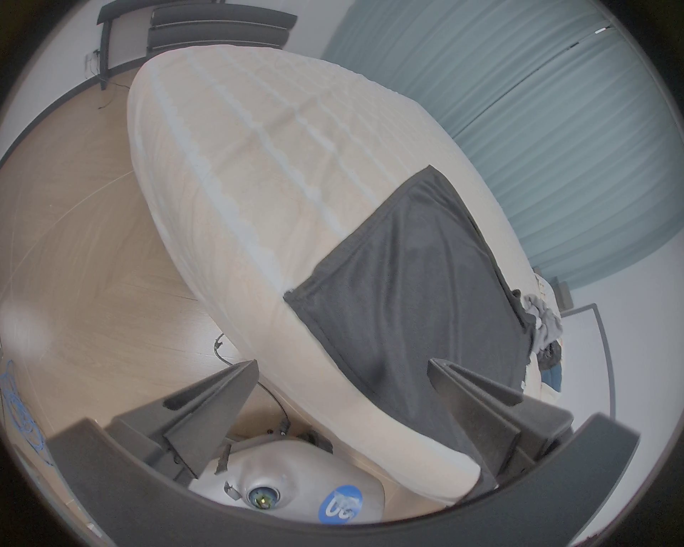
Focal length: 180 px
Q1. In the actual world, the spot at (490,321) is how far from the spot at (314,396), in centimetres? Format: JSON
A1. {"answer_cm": 32.1}

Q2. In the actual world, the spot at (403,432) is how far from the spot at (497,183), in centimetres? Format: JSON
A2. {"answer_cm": 170.4}

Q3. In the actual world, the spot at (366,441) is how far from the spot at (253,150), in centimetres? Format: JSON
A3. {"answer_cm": 30.2}

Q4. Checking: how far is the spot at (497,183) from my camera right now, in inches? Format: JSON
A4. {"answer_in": 42.1}

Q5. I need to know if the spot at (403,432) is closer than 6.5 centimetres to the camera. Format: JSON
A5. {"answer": false}

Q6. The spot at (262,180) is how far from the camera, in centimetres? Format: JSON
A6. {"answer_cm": 14.6}

